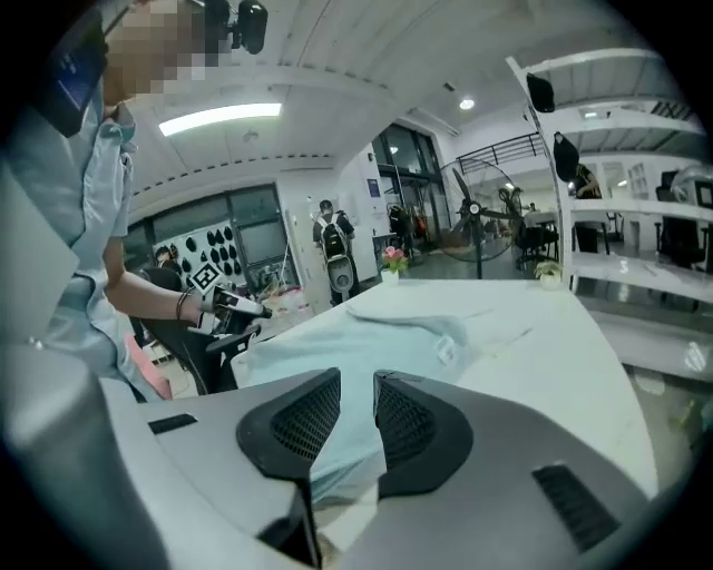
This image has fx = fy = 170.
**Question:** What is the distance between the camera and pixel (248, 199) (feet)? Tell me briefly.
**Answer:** The camera is 8.8ft from pixel (248, 199).

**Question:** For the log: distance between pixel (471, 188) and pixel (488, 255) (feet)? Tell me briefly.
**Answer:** About 1.7ft.

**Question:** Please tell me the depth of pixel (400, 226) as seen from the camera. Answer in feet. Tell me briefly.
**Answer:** That's 12.6ft.

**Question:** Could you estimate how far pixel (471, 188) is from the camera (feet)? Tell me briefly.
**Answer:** It's roughly 3.4ft from the lens.

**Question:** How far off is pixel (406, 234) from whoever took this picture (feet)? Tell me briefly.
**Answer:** Looks like 12.8ft.

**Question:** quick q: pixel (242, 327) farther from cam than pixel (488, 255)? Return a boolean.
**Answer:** False

